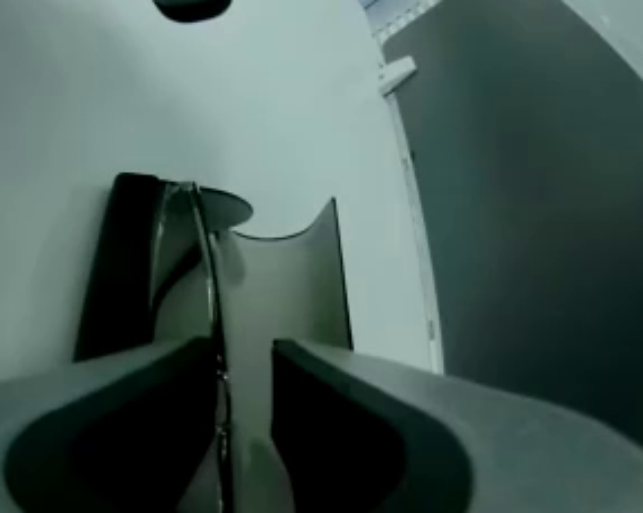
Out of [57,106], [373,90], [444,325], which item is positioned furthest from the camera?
[373,90]

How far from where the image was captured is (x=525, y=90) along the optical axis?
296 millimetres

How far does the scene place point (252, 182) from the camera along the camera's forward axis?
0.19 metres

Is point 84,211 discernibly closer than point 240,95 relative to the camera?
Yes

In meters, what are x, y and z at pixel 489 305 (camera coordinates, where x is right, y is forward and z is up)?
(0.134, 0.274, -0.043)

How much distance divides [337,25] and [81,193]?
0.43m

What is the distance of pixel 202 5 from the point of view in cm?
7.4

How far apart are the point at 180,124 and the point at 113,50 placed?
55 millimetres

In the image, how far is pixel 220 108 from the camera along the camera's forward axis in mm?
184

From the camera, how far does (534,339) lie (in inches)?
9.56

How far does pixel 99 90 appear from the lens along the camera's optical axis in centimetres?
12.1

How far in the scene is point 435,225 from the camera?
332 millimetres

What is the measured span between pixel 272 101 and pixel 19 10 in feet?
0.57

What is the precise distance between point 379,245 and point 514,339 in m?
0.13

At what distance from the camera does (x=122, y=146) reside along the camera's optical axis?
0.13 m

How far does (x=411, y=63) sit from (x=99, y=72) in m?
0.40

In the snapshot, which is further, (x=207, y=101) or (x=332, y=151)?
(x=332, y=151)

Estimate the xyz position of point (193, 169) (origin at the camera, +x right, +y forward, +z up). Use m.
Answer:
(-0.064, 0.158, 0.043)

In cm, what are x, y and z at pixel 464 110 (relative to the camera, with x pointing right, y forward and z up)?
(16.1, 34.0, 14.8)

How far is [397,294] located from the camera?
29.1cm

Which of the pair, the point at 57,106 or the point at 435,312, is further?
the point at 435,312

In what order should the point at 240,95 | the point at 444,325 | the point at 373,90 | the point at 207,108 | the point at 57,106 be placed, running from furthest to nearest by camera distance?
the point at 373,90 → the point at 444,325 → the point at 240,95 → the point at 207,108 → the point at 57,106

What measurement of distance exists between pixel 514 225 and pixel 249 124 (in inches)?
9.02
